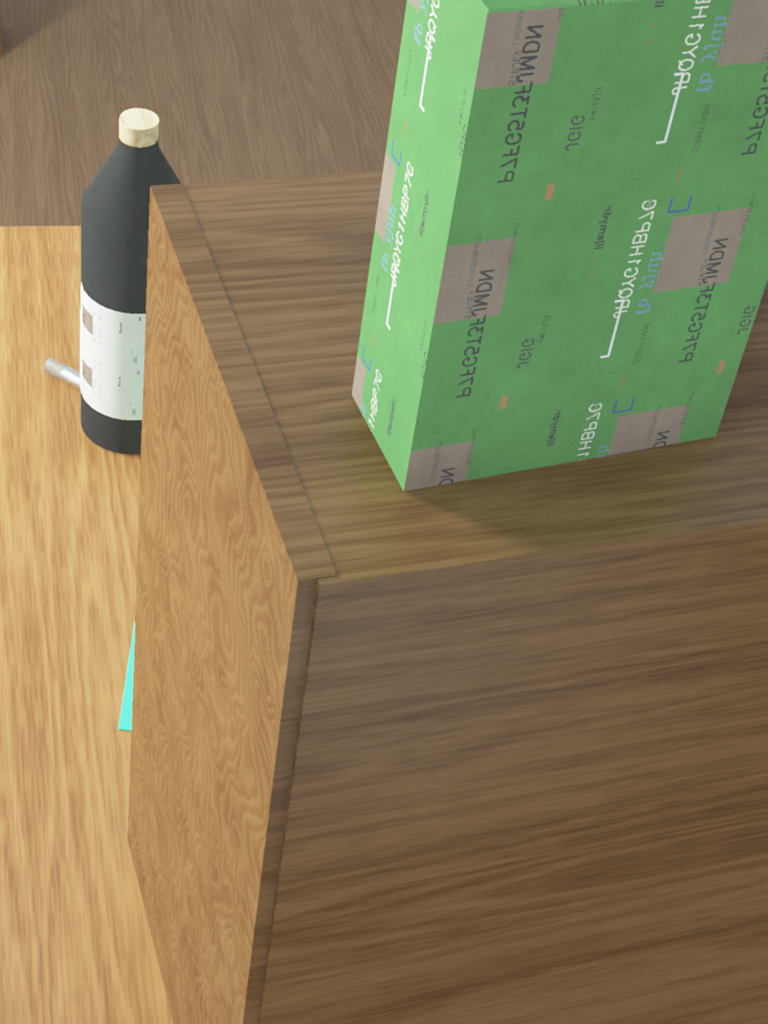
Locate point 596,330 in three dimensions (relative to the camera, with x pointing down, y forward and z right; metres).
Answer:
(-0.074, 0.733, 0.087)

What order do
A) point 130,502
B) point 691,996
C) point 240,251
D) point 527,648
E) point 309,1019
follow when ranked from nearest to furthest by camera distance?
point 527,648, point 240,251, point 309,1019, point 691,996, point 130,502

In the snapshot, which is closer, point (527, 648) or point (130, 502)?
point (527, 648)

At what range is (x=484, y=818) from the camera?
87.2 centimetres

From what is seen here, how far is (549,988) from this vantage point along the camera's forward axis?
3.341ft

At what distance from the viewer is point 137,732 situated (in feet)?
3.839

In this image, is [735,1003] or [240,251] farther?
[735,1003]

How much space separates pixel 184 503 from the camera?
919 millimetres

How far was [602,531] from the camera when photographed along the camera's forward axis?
0.757 metres

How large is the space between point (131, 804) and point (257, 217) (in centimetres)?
50.4

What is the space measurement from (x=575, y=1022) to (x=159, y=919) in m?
0.291

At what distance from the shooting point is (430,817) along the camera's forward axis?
857 millimetres

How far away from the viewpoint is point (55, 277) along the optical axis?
5.701 ft

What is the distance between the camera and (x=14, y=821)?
1281 mm

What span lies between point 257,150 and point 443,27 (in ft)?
8.367

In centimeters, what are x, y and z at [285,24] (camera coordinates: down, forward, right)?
(-94.2, 346.5, -19.0)

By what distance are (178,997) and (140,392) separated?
56.1cm
